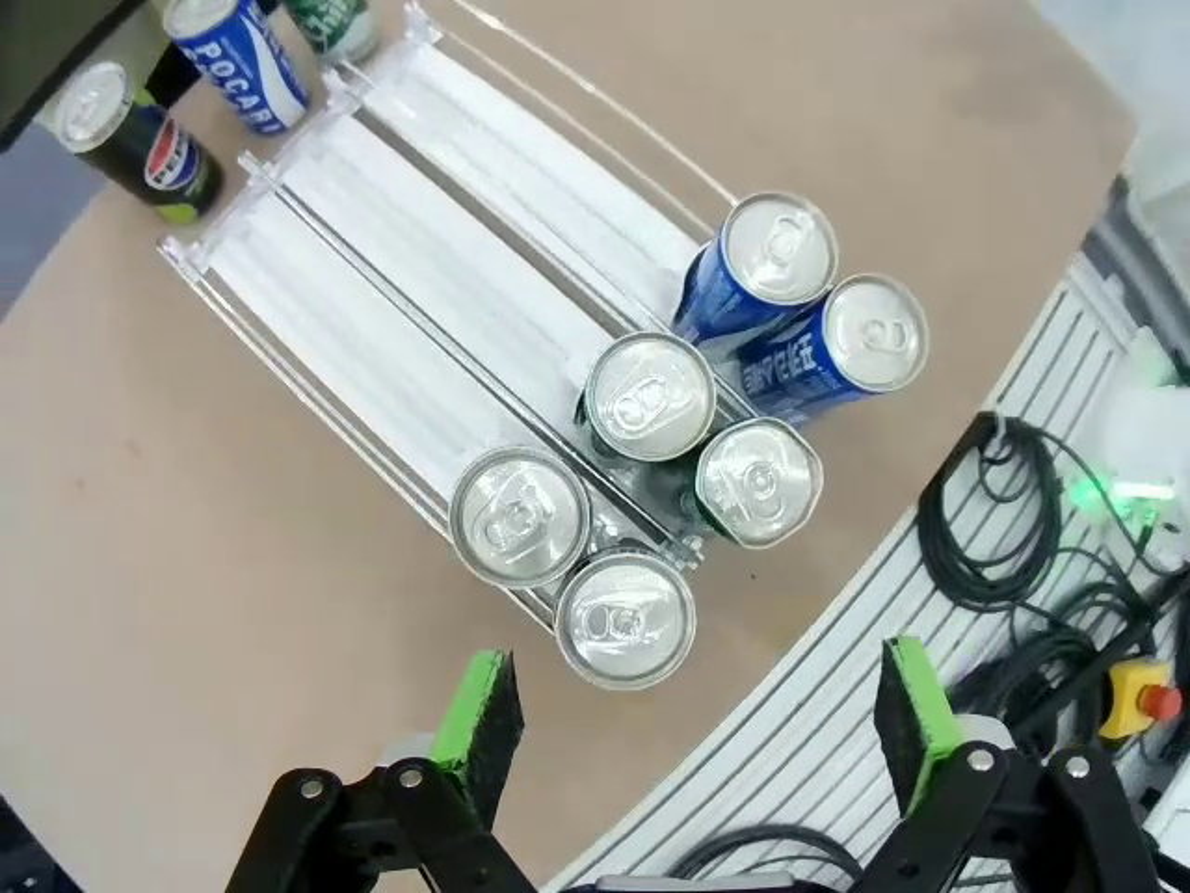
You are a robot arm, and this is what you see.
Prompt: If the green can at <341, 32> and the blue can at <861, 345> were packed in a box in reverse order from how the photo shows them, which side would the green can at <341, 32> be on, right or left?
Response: right

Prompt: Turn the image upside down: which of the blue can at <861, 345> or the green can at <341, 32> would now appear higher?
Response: the blue can

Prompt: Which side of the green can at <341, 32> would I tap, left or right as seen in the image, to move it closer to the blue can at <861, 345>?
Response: left

